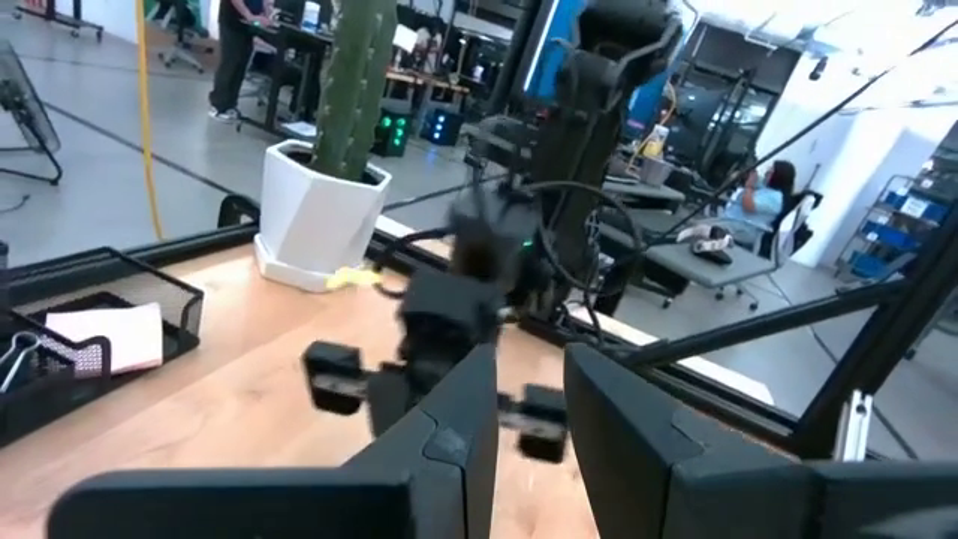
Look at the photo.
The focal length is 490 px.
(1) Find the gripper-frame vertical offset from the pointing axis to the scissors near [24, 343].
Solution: 92mm down
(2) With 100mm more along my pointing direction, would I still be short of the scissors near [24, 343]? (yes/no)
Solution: yes
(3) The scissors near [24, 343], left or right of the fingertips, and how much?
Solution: 306mm to the left
